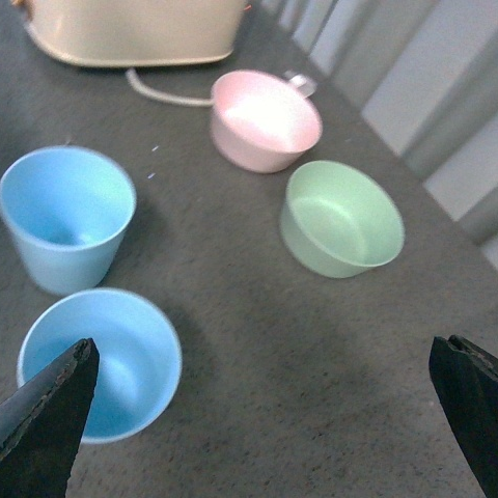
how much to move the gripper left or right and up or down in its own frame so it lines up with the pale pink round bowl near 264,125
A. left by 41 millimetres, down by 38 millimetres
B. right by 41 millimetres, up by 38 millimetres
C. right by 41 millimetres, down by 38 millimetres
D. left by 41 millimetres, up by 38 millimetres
C
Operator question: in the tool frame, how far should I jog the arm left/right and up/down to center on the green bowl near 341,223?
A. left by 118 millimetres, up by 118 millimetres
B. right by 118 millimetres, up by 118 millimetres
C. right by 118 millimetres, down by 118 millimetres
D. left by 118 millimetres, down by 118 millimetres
C
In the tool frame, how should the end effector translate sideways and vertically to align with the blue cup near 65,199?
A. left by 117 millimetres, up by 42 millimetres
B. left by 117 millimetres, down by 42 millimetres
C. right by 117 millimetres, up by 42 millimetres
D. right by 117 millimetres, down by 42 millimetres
B
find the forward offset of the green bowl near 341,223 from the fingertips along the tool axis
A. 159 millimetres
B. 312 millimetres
B
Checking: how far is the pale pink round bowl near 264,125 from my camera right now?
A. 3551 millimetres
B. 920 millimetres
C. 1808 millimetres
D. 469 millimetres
D
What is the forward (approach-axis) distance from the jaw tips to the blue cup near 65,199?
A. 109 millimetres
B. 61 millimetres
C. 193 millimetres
C
